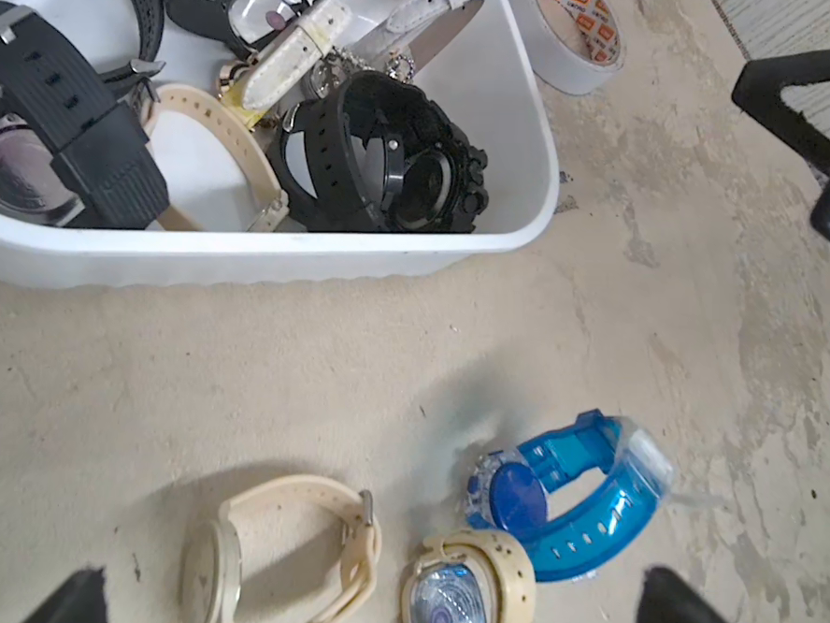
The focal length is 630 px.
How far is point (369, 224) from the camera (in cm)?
23.7
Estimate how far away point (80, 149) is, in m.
0.163
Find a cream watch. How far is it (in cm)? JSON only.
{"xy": [210, 553], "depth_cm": 18.2}
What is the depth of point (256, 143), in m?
0.263
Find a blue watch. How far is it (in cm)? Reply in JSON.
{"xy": [571, 542], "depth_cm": 20.6}
